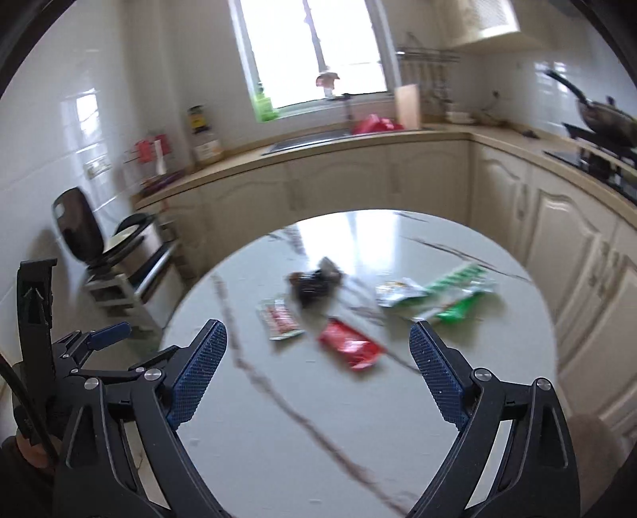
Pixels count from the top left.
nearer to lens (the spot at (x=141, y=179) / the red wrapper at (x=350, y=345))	The red wrapper at (x=350, y=345).
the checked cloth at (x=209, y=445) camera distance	Not in this picture.
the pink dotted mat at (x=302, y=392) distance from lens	Not in this picture.
